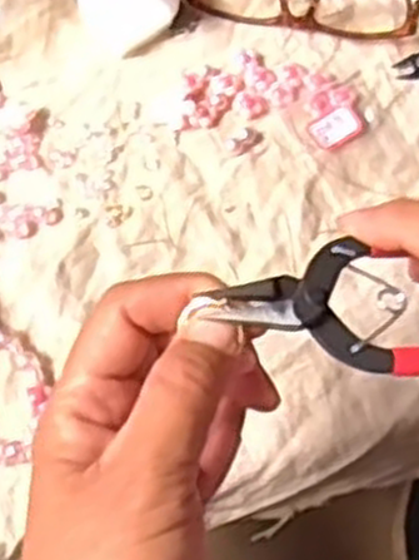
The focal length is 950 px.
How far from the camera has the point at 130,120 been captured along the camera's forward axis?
49.9 centimetres

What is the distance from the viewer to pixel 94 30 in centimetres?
51.3

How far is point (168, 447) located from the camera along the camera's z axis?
0.27 meters

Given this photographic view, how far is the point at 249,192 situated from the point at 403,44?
0.13 m

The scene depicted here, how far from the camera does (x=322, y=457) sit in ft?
1.44

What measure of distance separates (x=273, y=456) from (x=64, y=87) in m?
0.22

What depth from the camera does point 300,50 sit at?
0.52 metres

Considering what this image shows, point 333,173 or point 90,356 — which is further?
point 333,173

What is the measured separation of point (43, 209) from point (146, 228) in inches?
2.05

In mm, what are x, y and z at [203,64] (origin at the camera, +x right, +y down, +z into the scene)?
(-3, -117, 511)

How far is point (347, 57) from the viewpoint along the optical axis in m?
0.52

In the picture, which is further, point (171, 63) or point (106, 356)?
point (171, 63)

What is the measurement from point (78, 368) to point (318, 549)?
2.237 feet

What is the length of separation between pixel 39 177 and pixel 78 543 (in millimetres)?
252

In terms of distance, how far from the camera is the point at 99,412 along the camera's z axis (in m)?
0.30

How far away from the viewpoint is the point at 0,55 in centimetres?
51.3

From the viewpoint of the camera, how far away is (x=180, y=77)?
0.51 metres

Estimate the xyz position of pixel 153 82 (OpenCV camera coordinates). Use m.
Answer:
(-0.030, -0.107, 0.505)

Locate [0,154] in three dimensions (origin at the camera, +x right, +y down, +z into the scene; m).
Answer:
(-0.107, -0.064, 0.483)

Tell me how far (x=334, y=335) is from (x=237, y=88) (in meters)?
0.24
